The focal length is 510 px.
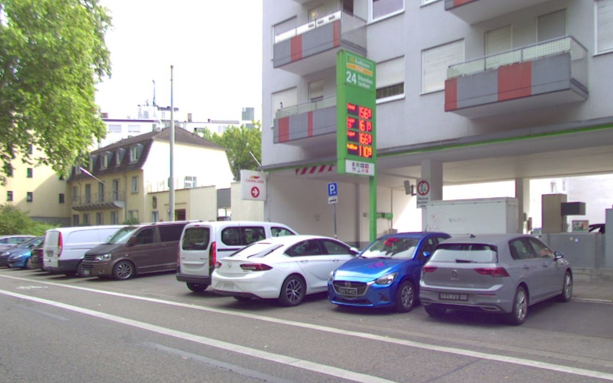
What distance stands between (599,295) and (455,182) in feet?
47.2

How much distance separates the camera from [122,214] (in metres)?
52.4

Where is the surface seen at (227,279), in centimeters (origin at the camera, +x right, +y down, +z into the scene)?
(-162, 178, 1055)

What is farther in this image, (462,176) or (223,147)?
(223,147)

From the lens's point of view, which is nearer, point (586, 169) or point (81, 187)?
point (586, 169)

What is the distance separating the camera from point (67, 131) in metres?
42.3

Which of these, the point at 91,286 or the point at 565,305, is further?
the point at 91,286

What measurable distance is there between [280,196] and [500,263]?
15.2 meters

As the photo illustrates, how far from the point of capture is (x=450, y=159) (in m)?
17.0

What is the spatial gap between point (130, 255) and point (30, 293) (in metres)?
3.60

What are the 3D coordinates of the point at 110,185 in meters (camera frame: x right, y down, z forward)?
(-20.24, -0.45, 54.91)

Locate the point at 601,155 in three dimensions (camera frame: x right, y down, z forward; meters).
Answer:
(9.72, -1.17, 16.00)

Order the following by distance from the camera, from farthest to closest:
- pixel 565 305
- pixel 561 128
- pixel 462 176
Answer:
pixel 462 176, pixel 561 128, pixel 565 305

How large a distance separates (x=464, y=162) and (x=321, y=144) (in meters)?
5.41

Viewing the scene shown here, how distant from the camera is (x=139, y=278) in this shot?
1895cm

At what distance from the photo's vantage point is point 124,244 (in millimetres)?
17975

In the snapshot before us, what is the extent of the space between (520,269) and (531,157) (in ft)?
32.1

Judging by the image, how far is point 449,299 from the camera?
8081 mm

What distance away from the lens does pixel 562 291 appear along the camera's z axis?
31.4ft

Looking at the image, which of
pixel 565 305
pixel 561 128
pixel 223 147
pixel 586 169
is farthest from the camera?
pixel 223 147

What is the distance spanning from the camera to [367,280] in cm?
927

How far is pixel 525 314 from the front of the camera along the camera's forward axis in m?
7.95

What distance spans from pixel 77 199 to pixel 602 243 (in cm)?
5946
